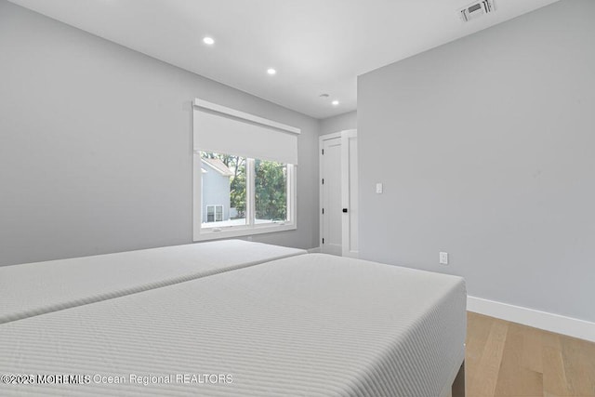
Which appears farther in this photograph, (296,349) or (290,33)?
(290,33)

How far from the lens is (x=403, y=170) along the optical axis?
295 cm

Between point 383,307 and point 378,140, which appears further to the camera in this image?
point 378,140

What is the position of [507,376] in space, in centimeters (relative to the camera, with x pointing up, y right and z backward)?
(-101, 120, -155)

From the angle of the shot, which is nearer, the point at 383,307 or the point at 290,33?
the point at 383,307

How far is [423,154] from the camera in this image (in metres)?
2.80

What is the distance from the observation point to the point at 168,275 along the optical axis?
1.18 m

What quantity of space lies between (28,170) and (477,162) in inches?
148

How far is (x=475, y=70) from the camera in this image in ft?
8.16

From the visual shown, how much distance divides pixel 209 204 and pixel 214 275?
2.44 metres

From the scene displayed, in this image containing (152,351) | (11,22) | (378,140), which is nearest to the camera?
(152,351)

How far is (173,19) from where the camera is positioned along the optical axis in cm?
229

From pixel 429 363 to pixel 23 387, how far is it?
36.2 inches

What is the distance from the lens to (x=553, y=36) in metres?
2.12

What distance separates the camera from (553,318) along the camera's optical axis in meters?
2.09

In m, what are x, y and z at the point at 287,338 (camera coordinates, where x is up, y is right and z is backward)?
(-0.33, -0.02, -0.64)

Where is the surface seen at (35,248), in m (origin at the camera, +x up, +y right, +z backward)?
(-0.40, -2.10, -2.18)

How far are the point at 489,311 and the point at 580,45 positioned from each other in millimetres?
2206

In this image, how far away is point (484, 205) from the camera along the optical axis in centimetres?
242

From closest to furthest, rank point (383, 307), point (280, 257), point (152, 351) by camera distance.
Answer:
point (152, 351) → point (383, 307) → point (280, 257)

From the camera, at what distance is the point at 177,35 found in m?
2.51

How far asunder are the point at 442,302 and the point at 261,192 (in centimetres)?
347

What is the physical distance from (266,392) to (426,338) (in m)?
0.54
